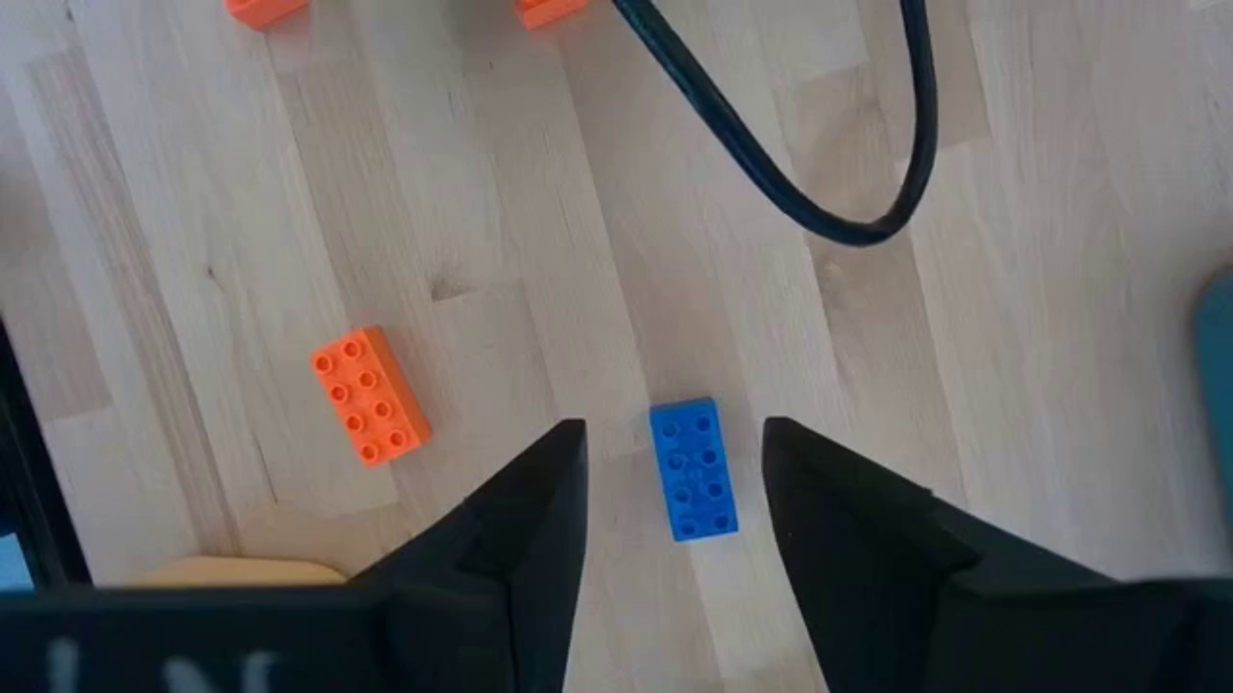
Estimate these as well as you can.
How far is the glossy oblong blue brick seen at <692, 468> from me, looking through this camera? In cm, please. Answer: I'd say 29.9 cm.
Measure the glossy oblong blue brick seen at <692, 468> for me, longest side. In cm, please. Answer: Best guess, 6.7 cm.
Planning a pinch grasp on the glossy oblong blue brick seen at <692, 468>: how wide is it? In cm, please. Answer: Close to 3.3 cm.
